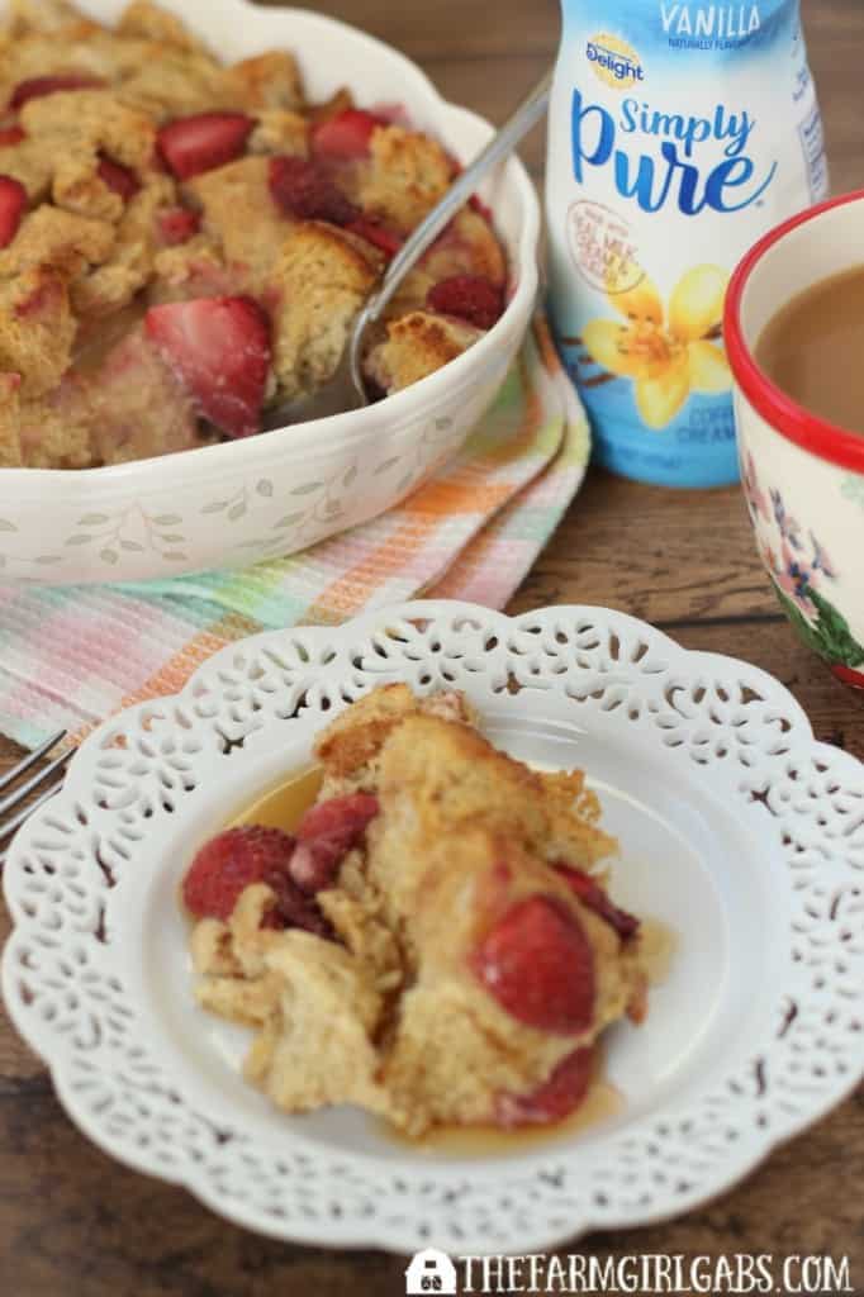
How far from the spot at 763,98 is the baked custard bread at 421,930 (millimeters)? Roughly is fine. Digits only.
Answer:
254
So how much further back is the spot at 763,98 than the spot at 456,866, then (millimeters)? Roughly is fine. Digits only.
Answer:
116
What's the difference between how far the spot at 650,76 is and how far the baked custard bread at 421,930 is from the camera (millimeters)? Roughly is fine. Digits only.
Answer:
108
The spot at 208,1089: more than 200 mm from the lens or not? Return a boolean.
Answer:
True
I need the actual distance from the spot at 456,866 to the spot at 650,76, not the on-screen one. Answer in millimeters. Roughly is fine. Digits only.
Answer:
235
